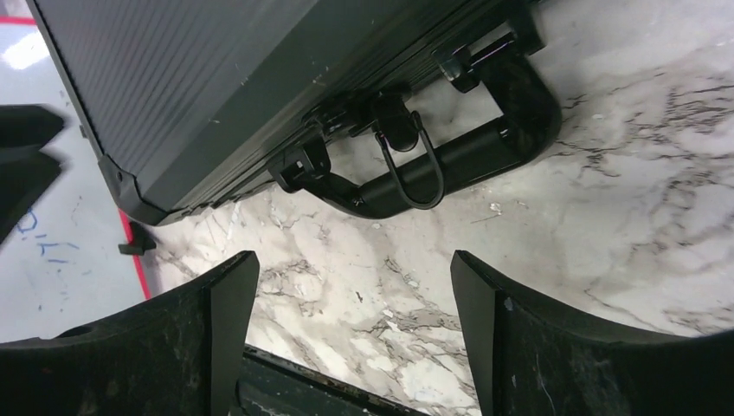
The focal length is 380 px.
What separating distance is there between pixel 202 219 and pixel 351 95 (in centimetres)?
30.5

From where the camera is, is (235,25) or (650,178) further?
(650,178)

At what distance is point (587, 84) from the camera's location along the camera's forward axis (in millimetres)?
157

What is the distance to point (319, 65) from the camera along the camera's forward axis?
0.391 ft

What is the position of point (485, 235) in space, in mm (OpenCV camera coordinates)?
(64, 14, 207)

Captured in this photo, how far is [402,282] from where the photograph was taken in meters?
0.254

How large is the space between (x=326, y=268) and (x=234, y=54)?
195 mm

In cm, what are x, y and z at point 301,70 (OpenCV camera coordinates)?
(-2.2, -4.5, 12.2)

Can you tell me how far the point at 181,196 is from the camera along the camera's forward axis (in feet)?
0.658

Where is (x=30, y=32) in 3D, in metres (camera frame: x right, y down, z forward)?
(-0.312, -0.164, 0.343)

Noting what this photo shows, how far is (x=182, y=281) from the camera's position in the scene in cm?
48.0

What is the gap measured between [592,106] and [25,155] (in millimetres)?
234

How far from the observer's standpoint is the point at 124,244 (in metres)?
0.465

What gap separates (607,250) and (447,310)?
3.98 inches

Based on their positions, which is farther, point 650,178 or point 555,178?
point 555,178

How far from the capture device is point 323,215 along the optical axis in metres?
0.281

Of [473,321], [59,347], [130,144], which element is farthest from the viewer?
[130,144]

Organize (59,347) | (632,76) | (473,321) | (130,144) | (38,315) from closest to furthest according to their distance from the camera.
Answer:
(59,347)
(473,321)
(632,76)
(130,144)
(38,315)

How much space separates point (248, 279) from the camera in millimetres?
137

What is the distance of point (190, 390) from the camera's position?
9.3cm

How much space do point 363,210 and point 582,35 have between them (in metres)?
0.135

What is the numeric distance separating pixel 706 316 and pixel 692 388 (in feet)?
0.519

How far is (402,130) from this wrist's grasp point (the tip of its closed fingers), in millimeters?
61

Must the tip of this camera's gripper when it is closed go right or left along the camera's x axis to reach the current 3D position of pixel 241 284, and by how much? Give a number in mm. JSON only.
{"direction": "left", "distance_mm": 39}

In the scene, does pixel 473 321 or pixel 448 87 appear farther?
pixel 448 87

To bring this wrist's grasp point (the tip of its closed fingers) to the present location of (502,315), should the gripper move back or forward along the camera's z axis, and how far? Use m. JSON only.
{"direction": "back", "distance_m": 0.056}

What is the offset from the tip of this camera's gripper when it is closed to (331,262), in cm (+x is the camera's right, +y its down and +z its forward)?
(-2.4, 2.1, 14.2)
